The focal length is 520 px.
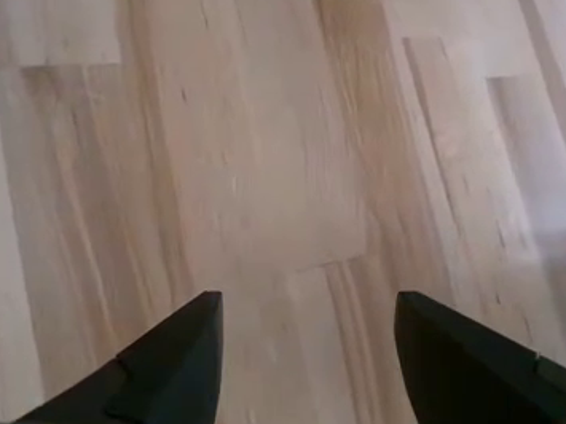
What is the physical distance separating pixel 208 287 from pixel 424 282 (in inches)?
3.69

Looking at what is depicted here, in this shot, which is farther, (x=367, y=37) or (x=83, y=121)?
(x=367, y=37)

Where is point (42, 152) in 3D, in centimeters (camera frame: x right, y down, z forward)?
(-7.9, -2.0, 16.7)

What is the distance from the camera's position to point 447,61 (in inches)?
10.03

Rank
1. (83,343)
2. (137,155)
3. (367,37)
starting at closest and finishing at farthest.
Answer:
(83,343), (137,155), (367,37)

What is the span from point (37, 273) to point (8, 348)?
0.02 meters

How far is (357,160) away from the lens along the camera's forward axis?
0.22 meters

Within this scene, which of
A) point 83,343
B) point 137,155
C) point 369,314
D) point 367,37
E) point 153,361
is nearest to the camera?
point 153,361

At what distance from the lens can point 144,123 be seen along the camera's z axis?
0.18 m

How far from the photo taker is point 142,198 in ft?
0.58

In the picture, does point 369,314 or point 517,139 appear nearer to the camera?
point 369,314

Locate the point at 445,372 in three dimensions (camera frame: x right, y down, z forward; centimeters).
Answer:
(2.6, 2.6, 8.2)

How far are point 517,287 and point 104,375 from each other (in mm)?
215

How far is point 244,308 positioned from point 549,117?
0.20 metres

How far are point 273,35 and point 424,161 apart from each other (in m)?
0.09

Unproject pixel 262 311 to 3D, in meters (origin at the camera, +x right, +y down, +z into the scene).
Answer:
(-0.008, 0.036, 0.185)

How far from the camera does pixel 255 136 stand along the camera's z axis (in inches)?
7.94

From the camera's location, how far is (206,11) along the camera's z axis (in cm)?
20.6

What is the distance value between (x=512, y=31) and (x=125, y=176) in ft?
0.73

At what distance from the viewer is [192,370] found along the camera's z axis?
0.250 ft

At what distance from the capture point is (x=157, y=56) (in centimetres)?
19.3

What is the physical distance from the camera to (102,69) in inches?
7.19

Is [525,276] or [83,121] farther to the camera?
[525,276]
